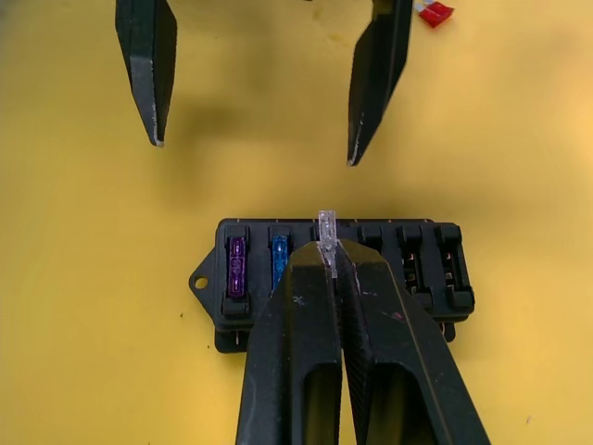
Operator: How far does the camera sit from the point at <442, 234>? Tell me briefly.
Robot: Approximately 13.8 centimetres.
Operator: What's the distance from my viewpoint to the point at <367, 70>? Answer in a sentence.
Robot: I'd say 13.2 centimetres.
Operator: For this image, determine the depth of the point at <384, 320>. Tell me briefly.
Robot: About 6.4 centimetres from the camera.
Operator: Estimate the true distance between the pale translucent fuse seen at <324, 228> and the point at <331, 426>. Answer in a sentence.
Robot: It comes to 5.3 centimetres.
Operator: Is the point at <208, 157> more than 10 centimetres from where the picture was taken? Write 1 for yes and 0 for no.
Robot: 1
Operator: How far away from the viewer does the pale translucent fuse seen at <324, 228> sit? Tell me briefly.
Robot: 10.4 centimetres from the camera.
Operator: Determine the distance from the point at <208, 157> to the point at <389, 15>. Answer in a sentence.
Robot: I get 9.2 centimetres.
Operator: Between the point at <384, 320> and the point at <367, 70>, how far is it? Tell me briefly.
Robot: About 9.9 centimetres, straight-line.
